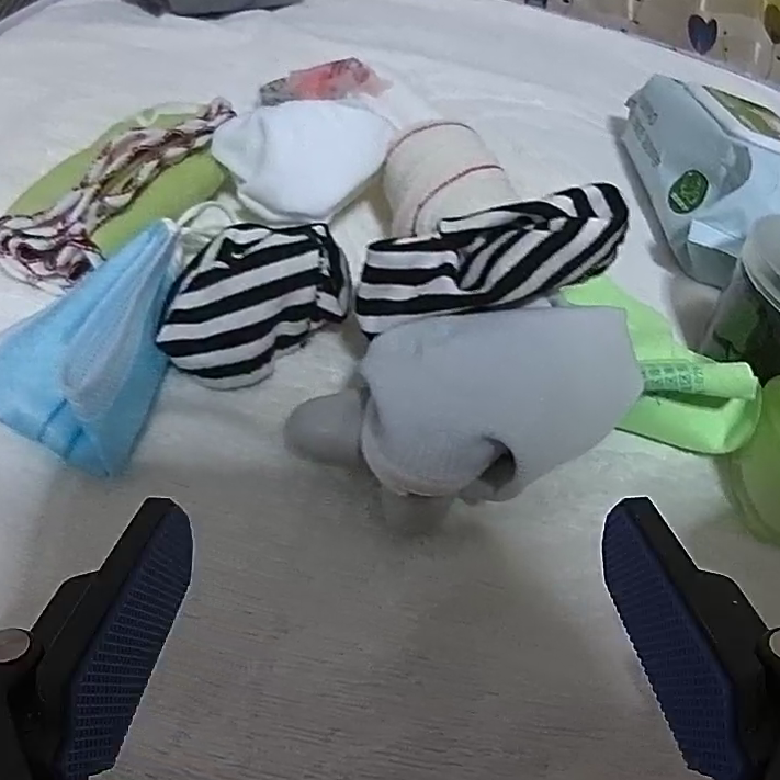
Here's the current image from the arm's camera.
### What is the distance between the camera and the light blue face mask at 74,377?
About 16.3cm.

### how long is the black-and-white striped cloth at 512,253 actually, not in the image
About 8.3cm.

